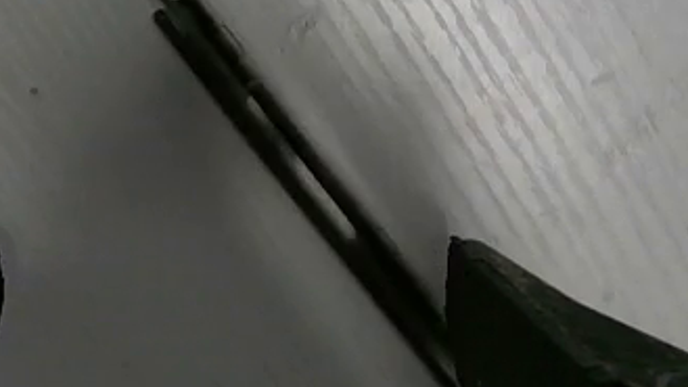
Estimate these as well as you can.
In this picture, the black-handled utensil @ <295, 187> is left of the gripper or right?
Right
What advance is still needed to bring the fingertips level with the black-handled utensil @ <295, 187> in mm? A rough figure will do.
Around 14 mm
